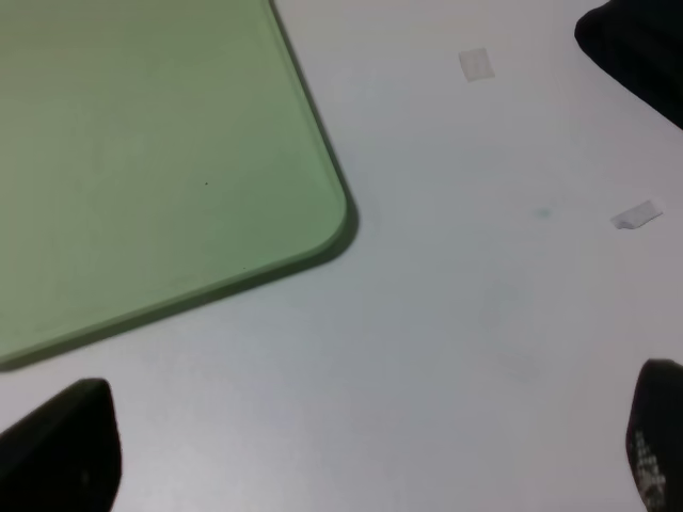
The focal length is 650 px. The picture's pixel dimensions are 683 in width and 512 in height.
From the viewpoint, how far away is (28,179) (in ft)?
1.54

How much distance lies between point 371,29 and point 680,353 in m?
0.31

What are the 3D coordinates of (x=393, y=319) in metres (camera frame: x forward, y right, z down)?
(0.381, 0.032, 0.039)

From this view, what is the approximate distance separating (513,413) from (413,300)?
0.08 m

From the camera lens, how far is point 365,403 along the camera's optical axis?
0.36m

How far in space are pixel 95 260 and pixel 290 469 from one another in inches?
7.54

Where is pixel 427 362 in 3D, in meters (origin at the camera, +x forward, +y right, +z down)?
(0.365, 0.049, 0.062)

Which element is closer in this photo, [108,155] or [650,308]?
[650,308]

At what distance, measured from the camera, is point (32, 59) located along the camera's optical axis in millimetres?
535

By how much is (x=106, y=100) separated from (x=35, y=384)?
22.2cm

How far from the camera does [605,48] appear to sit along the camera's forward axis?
43.9cm

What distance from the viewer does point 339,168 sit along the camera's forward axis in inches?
17.32

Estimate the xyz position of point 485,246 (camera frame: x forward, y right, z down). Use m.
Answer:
(0.395, 0.088, -0.003)

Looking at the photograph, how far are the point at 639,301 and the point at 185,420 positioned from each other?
26.3 centimetres

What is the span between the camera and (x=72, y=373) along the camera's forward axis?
39.3cm

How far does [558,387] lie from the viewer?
34.8 cm

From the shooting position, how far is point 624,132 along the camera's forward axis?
42.1 centimetres

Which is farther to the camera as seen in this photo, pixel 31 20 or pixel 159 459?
pixel 31 20

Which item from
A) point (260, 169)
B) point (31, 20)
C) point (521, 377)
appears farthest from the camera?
point (31, 20)

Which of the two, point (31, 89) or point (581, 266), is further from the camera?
point (31, 89)

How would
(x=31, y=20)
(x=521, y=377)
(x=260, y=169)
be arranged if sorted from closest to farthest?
(x=521, y=377), (x=260, y=169), (x=31, y=20)

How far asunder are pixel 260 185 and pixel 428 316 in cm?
14.7

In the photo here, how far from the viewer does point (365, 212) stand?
0.42 metres
